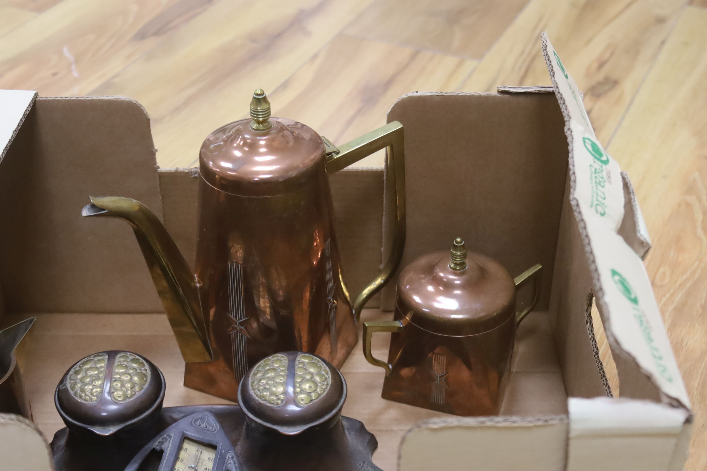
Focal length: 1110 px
Side to side, the width of the bronze lidded jar @ (452, 332) is about 136 mm.
From the image, the width of the copper coffee pot @ (262, 248) is estimated at 235 mm.
